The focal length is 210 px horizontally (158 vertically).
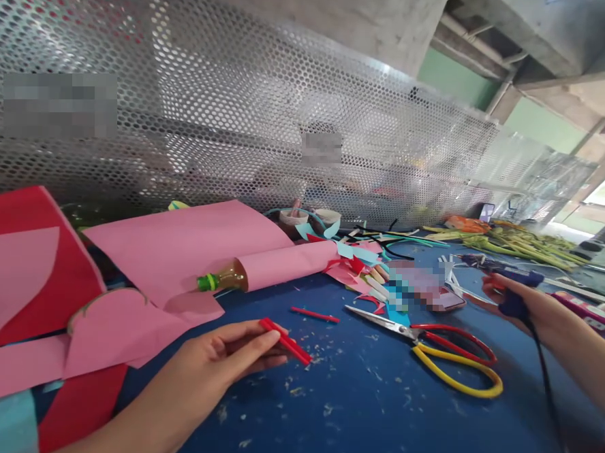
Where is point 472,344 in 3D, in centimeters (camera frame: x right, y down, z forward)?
(22.9, 21.3, 25.5)

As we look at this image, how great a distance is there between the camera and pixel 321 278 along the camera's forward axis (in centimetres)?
37.8

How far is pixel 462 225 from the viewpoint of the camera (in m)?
0.749

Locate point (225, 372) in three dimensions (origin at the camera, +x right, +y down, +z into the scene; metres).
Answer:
(-0.056, 0.145, 0.170)

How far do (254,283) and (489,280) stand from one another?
0.350 m

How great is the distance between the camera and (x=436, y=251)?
56.6 centimetres

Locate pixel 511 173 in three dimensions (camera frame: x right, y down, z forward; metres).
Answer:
(0.921, -0.315, 0.819)

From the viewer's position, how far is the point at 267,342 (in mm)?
202

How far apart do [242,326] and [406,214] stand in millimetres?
708

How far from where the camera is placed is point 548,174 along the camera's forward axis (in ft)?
2.790

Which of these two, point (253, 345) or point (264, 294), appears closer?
point (253, 345)

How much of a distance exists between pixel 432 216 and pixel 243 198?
2.218 ft

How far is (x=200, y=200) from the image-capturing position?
503mm

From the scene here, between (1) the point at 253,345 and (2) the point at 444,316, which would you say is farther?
(2) the point at 444,316

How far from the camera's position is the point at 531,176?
0.840 meters

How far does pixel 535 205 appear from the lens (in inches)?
37.78

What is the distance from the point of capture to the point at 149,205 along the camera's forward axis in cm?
48.9

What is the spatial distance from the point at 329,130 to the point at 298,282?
1.140 meters

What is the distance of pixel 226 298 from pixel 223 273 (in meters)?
0.048

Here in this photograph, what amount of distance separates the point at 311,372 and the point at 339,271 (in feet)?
0.675
